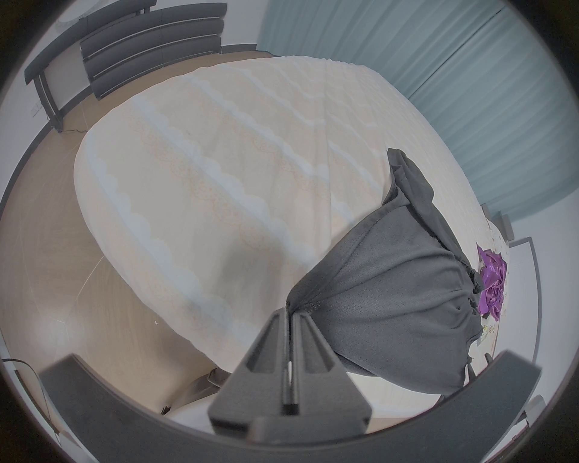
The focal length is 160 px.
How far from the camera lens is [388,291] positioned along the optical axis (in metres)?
0.132

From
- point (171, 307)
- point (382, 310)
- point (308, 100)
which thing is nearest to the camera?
point (171, 307)

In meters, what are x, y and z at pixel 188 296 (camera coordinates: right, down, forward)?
(-0.071, 0.046, 0.094)

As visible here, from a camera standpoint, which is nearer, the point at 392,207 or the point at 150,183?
the point at 150,183

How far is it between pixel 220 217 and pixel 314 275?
0.082 metres

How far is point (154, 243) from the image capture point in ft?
0.305

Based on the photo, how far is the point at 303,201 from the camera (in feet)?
0.465

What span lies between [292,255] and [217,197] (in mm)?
76

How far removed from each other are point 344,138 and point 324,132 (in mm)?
36

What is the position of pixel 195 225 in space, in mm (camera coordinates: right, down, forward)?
(-69, -4, 105)

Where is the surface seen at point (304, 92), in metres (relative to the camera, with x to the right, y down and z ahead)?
(0.026, -0.230, 0.205)

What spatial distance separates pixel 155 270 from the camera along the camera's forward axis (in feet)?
0.295

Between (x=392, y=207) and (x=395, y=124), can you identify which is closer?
(x=392, y=207)

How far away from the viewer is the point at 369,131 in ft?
0.759

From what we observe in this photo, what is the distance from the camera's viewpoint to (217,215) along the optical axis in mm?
113

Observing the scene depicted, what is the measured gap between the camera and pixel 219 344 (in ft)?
0.311

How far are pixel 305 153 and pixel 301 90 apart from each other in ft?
0.501

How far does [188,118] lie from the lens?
4.92 inches

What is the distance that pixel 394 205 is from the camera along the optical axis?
0.171 meters

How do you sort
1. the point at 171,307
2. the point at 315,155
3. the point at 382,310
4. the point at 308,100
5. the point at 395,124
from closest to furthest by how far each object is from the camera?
1. the point at 171,307
2. the point at 382,310
3. the point at 315,155
4. the point at 308,100
5. the point at 395,124

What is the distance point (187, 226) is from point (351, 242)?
0.428 ft

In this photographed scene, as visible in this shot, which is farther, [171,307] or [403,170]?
[403,170]

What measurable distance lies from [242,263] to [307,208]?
0.241ft
